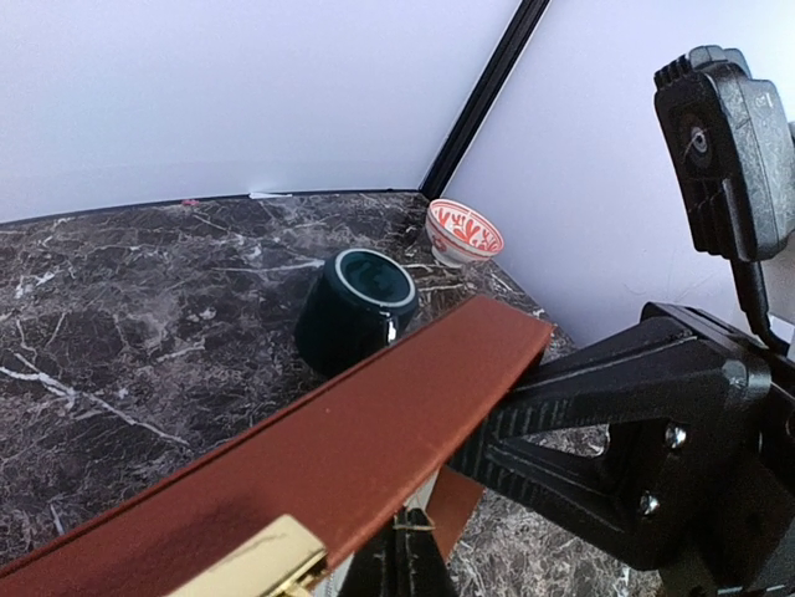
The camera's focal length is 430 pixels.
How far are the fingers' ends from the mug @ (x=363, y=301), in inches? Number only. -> 9.0
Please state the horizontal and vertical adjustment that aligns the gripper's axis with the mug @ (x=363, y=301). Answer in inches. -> 0.8 left, 1.6 down
